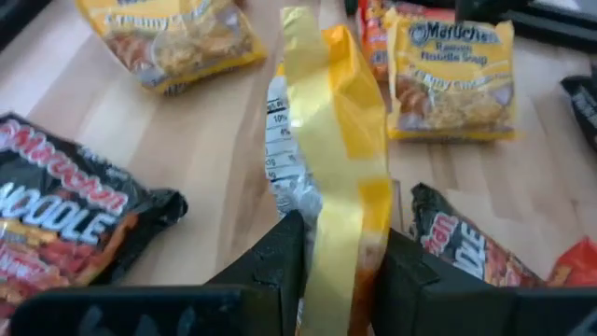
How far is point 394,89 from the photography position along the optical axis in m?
0.263

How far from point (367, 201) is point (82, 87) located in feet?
0.931

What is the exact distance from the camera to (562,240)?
26.2 centimetres

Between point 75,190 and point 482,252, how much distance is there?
253 mm

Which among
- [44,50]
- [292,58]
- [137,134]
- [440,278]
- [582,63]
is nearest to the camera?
[440,278]

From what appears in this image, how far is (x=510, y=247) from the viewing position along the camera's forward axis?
0.816 feet

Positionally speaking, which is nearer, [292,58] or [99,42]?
[292,58]

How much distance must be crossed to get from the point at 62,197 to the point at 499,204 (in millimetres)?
330

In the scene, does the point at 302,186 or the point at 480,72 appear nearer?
the point at 302,186

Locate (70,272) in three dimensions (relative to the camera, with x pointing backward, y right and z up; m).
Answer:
(-0.157, -0.122, -0.053)

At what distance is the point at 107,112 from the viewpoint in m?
0.247

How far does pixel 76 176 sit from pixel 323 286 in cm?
18.1

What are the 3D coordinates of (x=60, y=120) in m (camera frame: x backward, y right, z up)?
(-0.235, -0.190, 0.040)

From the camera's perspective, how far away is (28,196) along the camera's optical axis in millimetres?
166

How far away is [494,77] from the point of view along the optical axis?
0.283m

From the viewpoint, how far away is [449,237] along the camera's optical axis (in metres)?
0.193

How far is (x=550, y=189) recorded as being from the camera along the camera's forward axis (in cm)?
28.9
